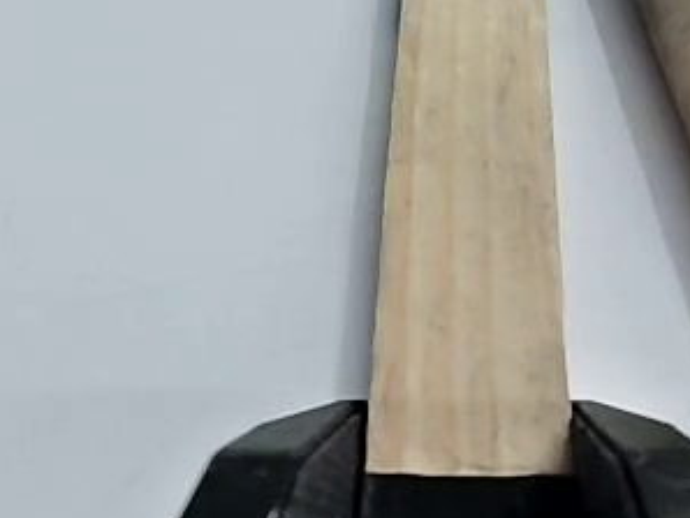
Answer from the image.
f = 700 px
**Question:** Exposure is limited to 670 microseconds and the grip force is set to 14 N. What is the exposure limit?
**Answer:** 670 microseconds

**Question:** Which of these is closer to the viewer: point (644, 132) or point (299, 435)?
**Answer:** Point (299, 435) is in front.

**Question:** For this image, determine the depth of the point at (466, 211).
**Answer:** Roughly 11.4 cm.

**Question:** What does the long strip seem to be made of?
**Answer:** Light-coloured wood

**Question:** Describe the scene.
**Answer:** A flat, pale strip with a wood-like grain runs from the top of the photo down to a pair of black gripper fingers at the bottom. The surface behind it is plain and whitish. Part of another brownish object shows at the upper right edge.

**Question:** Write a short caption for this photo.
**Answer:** A pale wooden strip extends between black gripper fingers above a whitish surface.

